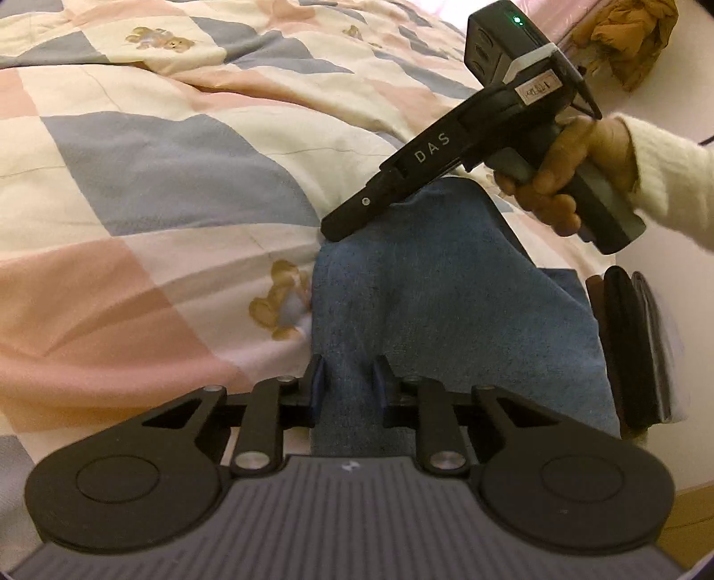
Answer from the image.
What's the depth of the spot at [75, 273] in this frame?
=> 125 millimetres
Give the 3D distance separating the spot at [353, 69] and the blue garment at [428, 290].
=> 336 millimetres
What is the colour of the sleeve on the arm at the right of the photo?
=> Cream or off-white.
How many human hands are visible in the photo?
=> One hand.
Find which of the spot at [152, 84] and the spot at [196, 328] lies farther from the camera.
=> the spot at [152, 84]
Determine whether the spot at [198, 323] is positioned farther from the camera than the blue garment at [428, 290].
=> no
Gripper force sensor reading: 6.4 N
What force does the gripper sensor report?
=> 6.4 N.
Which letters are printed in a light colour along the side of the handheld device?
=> The letters DAS.
